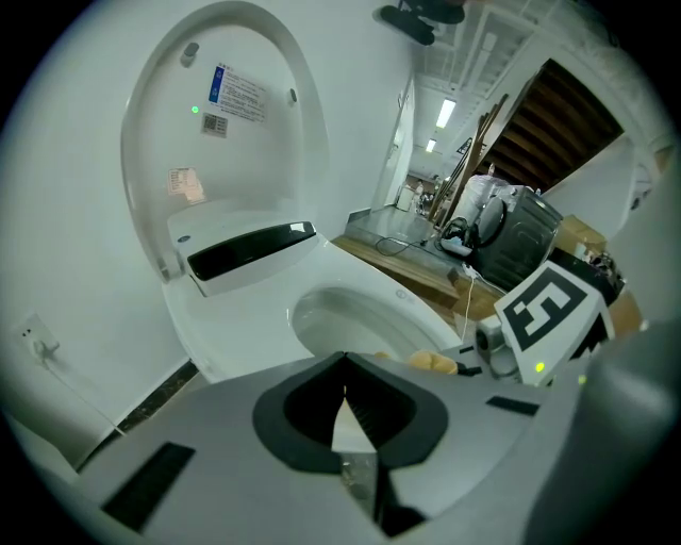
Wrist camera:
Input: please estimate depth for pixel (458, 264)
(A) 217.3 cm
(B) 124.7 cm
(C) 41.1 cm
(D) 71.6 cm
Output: B
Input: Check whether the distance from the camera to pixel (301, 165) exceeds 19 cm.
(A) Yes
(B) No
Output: A
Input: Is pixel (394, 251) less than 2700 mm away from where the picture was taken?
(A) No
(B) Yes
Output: B
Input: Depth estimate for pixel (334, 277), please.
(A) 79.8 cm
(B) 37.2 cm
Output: B
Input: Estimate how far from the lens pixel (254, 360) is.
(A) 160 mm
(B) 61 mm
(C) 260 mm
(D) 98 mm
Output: A
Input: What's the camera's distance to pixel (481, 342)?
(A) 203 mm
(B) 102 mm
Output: B
